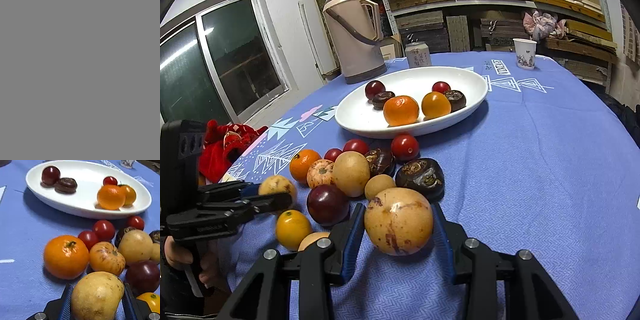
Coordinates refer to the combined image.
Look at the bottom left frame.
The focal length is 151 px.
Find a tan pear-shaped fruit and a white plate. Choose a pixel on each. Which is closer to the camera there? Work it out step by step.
Tan pear-shaped fruit: pixel (97, 303), depth ≈ 9.3 cm
White plate: pixel (82, 208), depth ≈ 19.1 cm
Comparison: 9.3 < 19.1
Closer: tan pear-shaped fruit
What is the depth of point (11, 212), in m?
0.21
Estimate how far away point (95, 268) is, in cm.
14.8
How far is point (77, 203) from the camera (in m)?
0.25
